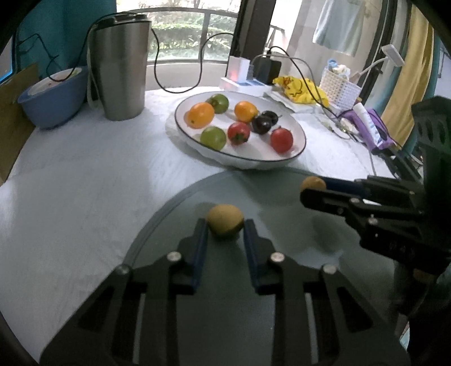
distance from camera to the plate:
0.213 m.
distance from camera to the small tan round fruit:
0.114 m.
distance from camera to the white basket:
0.332 m.
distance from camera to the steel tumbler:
0.156 m.
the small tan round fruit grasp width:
0.025 m.
